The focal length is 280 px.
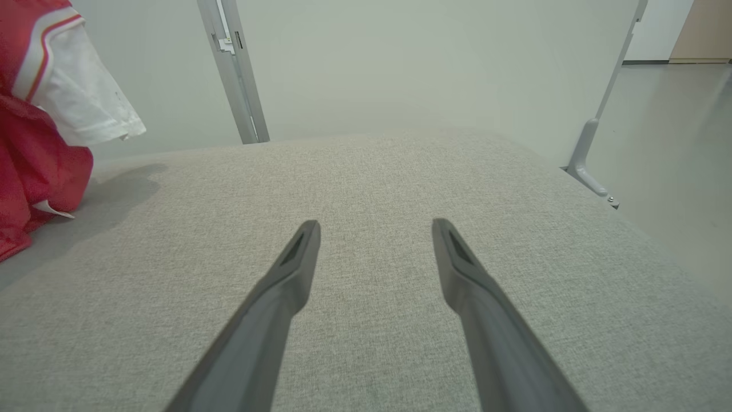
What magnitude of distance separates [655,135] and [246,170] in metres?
2.734

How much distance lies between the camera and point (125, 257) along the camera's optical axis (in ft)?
0.786

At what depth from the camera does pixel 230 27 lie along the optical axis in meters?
0.604

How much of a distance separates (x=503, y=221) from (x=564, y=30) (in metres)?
0.755

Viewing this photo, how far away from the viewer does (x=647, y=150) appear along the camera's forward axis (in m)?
1.762

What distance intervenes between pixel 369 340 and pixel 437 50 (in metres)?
0.721

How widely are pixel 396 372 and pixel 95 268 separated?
10.25 inches

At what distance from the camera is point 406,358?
0.581 ft

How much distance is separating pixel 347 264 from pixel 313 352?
0.238ft

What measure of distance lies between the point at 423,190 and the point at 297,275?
252 millimetres

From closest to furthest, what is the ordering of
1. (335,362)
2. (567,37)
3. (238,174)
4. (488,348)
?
(488,348) → (335,362) → (238,174) → (567,37)

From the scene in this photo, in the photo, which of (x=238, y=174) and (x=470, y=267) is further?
(x=238, y=174)

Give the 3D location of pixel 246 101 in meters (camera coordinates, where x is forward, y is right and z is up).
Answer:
(0.698, -0.298, 0.258)

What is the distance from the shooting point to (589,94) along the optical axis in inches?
33.19

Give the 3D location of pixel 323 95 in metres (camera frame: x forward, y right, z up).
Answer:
(0.717, -0.106, 0.278)

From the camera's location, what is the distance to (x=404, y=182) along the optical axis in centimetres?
33.0

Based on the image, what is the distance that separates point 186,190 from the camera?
32.3 cm

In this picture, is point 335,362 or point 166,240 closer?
point 335,362

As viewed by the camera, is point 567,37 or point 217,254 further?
point 567,37

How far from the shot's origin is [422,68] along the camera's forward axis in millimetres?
716

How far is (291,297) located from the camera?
8.3cm

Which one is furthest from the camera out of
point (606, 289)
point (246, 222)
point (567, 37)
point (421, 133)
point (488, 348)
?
point (567, 37)

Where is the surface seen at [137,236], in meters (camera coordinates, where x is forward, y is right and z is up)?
(0.262, -0.217, -0.030)
